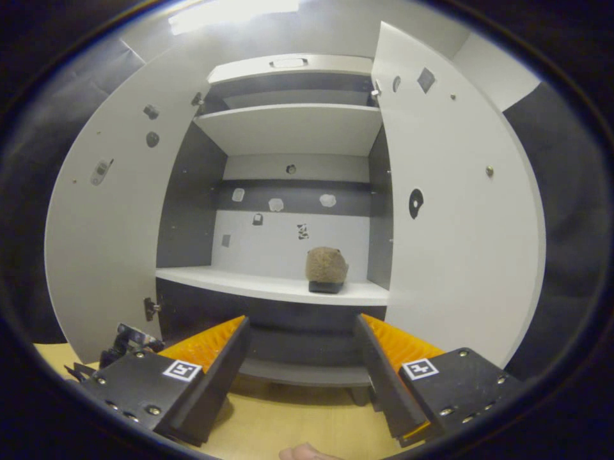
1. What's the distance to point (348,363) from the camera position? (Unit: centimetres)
Approximately 33.8cm.
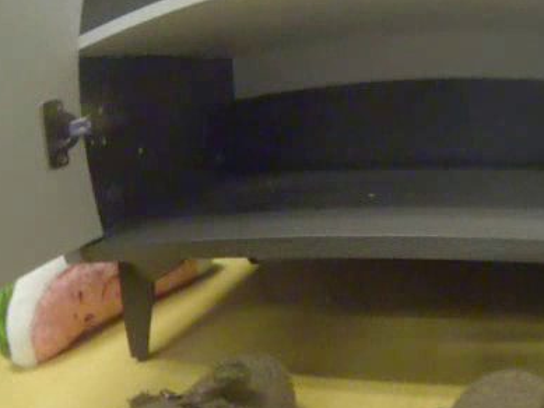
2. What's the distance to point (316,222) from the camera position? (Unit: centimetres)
Approximately 29.2cm.
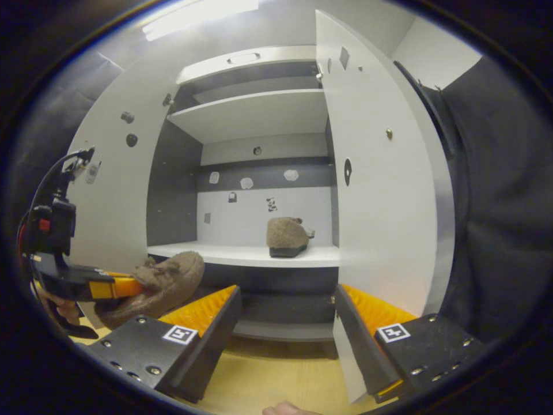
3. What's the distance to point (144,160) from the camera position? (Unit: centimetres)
Approximately 37.1cm.
